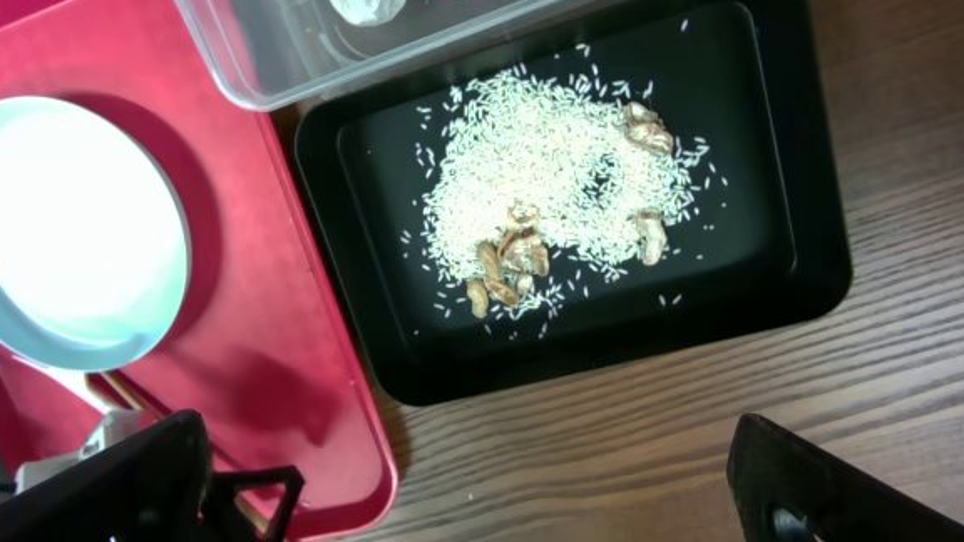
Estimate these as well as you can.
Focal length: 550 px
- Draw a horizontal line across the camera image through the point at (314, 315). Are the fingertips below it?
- yes
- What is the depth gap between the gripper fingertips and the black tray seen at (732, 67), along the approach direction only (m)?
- 0.241 m
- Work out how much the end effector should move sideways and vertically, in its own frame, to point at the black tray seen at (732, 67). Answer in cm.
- right: 14.4 cm; up: 3.4 cm
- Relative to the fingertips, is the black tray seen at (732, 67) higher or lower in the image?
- higher
